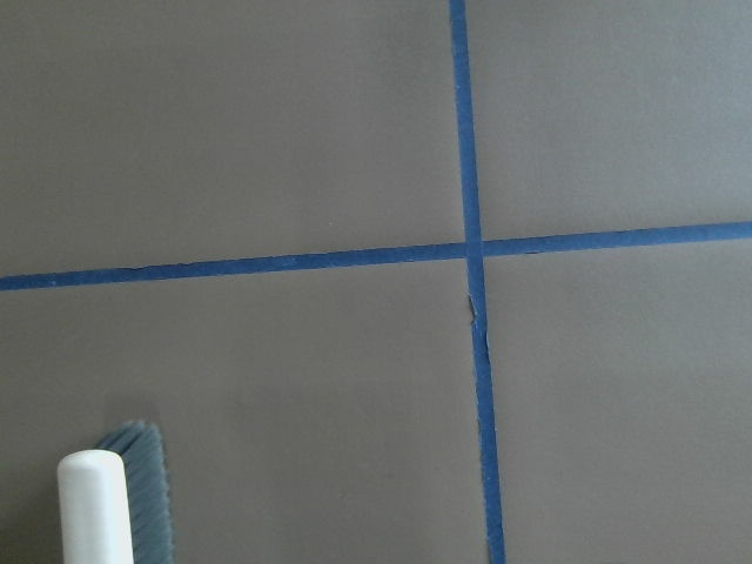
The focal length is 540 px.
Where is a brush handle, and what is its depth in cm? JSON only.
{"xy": [95, 517], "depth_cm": 29.7}
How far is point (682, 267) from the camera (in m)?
0.33
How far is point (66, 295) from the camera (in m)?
0.37
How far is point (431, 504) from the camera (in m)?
0.33
